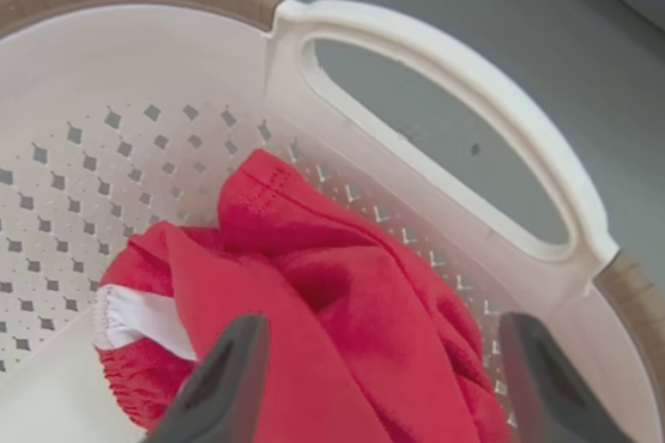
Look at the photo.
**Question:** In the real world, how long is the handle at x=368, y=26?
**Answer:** 10.9 cm

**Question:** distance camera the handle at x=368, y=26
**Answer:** 15.5 cm

